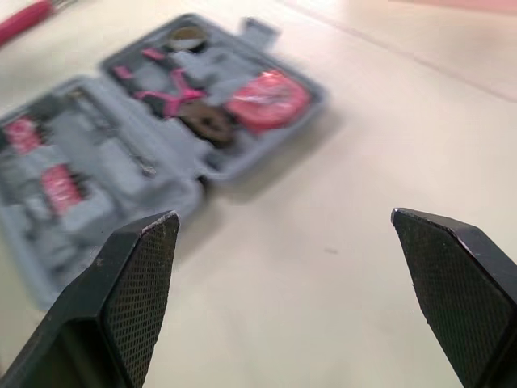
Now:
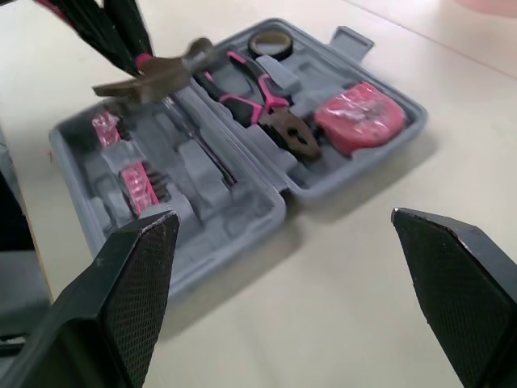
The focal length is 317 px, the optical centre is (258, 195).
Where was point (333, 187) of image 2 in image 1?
[245, 167]
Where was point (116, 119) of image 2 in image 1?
[35, 125]
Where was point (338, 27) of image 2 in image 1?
[247, 19]
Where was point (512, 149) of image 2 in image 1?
[403, 118]
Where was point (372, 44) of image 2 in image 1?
[280, 32]
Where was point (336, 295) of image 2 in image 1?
[253, 265]
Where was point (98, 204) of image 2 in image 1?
[18, 209]
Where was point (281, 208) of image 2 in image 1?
[198, 193]
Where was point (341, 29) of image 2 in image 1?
[250, 21]
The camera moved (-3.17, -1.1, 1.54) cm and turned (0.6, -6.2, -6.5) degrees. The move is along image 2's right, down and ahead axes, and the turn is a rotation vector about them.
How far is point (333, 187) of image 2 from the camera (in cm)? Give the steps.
In image 1: (245, 167)
Lens distortion: small
Corrected for the turn = (245, 167) rotated by (-0.6, 6.2, 6.5) degrees = (282, 171)
Parallax in x = 282 − 333 = -51 px
Pixels from centre = 282 − 258 = 24 px
Depth = (focal length × move right − pixels from centre × move ahead) / parallax = (317 × (-3.17) − 24 × 1.54) / (-51) = (-1004.89 − 36.96) / (-51) = -1041.85 / (-51) = 20.4 cm
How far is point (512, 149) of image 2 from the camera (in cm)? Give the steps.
In image 1: (403, 118)
Lens distortion: too large to triangulate
Estimated depth ≈ 21.3 cm
